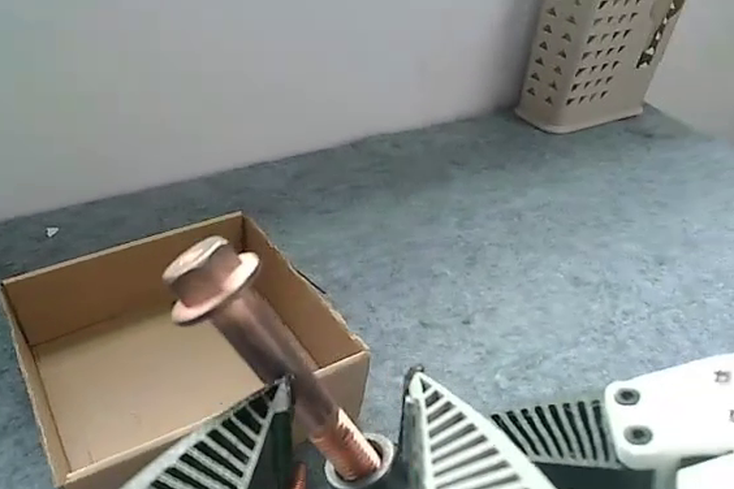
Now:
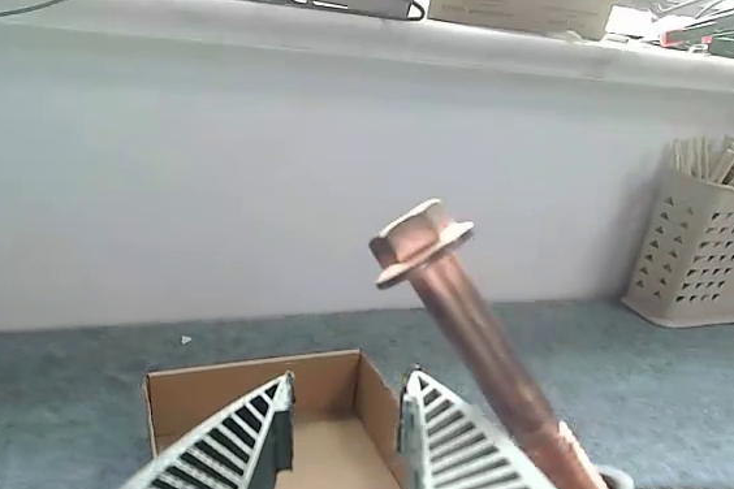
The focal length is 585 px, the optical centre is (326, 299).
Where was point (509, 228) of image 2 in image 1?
[392, 48]
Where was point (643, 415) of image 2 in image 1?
[538, 229]
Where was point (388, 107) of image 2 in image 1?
out of view
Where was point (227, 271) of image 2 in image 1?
[81, 145]
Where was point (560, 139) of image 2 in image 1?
out of view
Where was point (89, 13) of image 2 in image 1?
out of view
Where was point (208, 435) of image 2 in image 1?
on the gripper
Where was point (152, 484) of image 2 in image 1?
on the gripper
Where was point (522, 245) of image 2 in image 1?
[408, 65]
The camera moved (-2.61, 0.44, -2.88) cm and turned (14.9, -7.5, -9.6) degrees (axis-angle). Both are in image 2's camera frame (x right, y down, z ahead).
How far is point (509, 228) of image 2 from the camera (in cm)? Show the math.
Match in image 1: (392, 48)
Lens distortion: small
With the camera's turn undone = (392, 48) rotated by (-14.9, 7.5, 9.6) degrees = (491, 229)
Shift in x = 491 - 509 = -18 px
Pixels from centre = 491 - 326 = 165 px
Depth = (focal length * move right - pixels from centre * move ahead) / shift = (585 * (-2.61) - 165 * (-2.88)) / (-18) = (-1526.85 - (-475.2)) / (-18) = -1051.65 / (-18) = 58.4 cm
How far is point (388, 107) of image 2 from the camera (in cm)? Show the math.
Match in image 1: out of view, so can't triangulate
Depth ~ 48.8 cm
